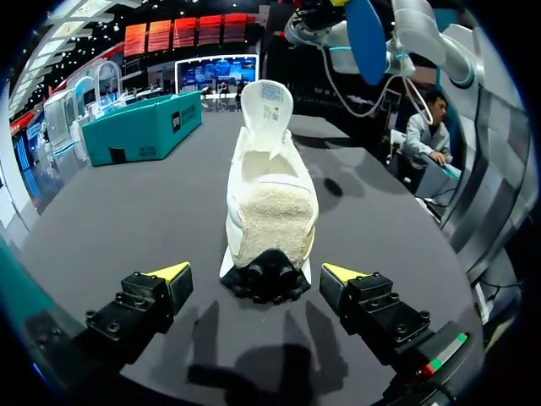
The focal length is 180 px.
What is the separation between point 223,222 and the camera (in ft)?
0.773

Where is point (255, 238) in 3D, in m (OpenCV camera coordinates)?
(-0.006, 0.023, 0.112)

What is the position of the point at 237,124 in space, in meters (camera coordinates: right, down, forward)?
(-0.108, -0.301, 0.643)

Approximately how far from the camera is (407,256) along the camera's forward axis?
191 mm

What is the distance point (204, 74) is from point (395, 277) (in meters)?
5.640

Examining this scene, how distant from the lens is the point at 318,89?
2134mm

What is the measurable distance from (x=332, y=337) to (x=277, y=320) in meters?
0.057

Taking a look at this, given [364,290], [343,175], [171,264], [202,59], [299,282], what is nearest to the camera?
[364,290]

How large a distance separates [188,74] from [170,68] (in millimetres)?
614

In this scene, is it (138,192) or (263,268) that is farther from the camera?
(138,192)

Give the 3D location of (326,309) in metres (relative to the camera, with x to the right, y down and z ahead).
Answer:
(0.061, 0.106, 0.146)

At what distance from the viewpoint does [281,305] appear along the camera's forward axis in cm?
15.1

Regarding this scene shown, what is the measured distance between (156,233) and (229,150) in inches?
11.30

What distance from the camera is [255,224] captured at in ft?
0.362

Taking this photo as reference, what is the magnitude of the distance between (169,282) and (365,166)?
1.598ft

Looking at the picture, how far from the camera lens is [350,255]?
7.87 inches

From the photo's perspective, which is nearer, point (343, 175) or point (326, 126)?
point (343, 175)

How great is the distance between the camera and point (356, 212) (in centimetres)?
26.6

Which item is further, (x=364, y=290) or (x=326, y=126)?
(x=326, y=126)

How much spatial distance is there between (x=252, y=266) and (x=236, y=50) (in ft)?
18.712

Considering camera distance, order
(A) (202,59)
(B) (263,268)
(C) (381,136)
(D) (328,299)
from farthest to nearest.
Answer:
(A) (202,59), (C) (381,136), (B) (263,268), (D) (328,299)

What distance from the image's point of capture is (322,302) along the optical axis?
0.153m

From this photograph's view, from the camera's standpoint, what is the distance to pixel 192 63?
3.652 meters
